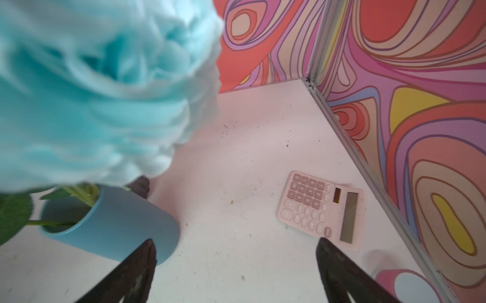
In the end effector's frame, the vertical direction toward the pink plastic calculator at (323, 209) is down.
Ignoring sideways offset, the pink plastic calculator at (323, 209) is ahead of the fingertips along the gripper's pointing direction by 7.8 inches.
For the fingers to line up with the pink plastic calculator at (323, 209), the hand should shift 7.0 inches to the right.
